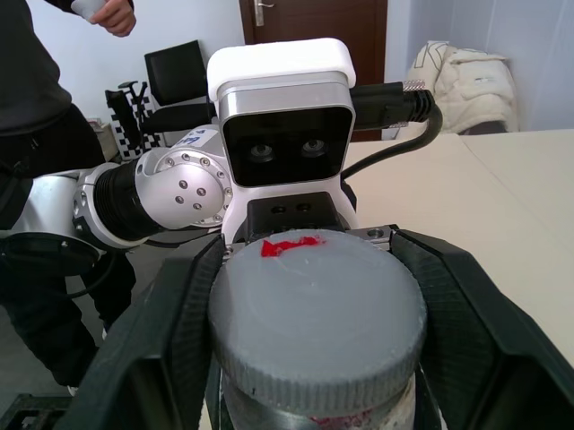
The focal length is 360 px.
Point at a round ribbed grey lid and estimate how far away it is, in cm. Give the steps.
Pixel: (317, 326)
Edges: (211, 323), (425, 323)
Size in pixels = 425 - 211 = 214 px
Actual size ≈ 4.3 cm
Distance from the camera = focal length · actual size / size in pixels = 360 · 4.3 / 214 = 7.2 cm
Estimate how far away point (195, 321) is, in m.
0.070
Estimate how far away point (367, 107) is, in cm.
11.8
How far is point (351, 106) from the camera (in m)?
0.107
